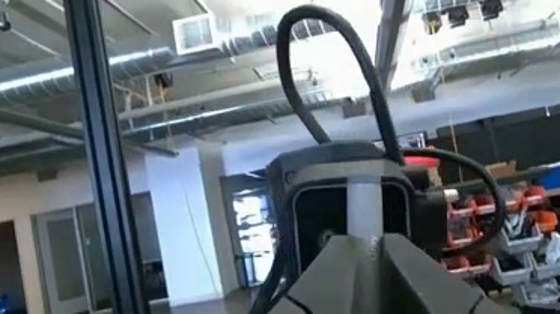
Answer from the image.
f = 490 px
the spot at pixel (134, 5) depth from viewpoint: 13.1 feet.
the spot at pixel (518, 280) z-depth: 6.6 feet.
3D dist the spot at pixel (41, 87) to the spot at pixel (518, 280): 12.9 feet.
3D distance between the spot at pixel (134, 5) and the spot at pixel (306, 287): 14.0 feet.
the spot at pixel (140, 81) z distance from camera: 16.8 feet.
